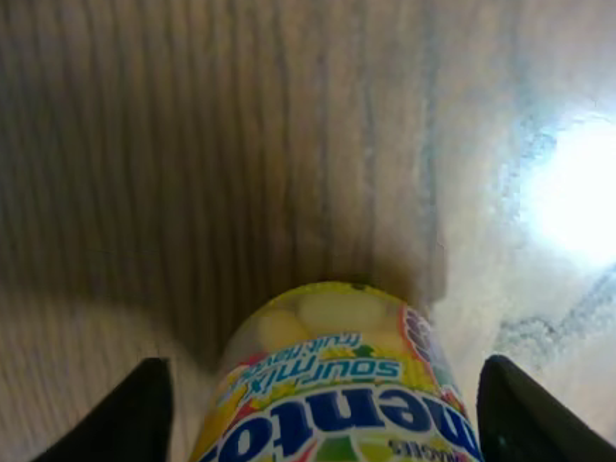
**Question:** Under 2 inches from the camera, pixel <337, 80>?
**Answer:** no

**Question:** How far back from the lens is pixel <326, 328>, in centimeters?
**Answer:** 9.3 centimeters

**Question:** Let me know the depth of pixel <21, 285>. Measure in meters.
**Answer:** 0.119 meters

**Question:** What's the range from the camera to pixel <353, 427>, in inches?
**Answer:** 2.7 inches

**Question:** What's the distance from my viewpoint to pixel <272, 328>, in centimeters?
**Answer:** 9.8 centimeters

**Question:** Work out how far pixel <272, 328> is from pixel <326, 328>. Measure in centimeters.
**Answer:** 1.2 centimeters

